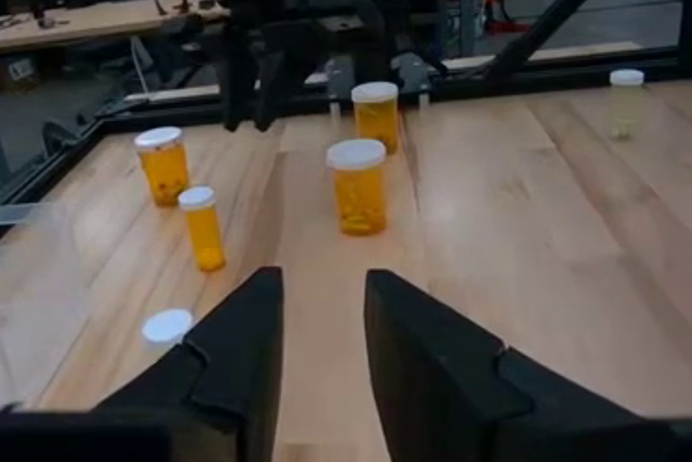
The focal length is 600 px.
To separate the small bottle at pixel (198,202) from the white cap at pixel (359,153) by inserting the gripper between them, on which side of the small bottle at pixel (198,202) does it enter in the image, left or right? right
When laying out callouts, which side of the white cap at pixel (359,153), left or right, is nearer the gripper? left
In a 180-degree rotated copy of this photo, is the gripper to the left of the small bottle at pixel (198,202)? yes
